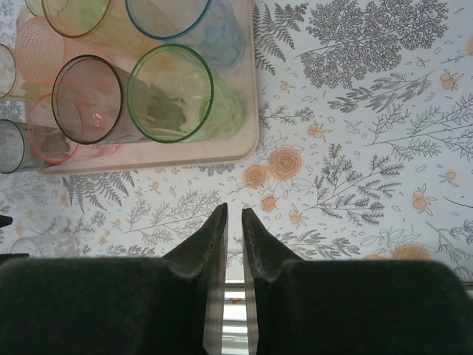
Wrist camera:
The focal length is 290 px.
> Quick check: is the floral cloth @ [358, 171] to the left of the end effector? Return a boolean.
false
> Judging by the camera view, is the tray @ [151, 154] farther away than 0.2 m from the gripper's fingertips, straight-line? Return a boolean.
true
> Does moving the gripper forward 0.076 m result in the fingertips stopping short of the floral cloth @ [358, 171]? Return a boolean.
true
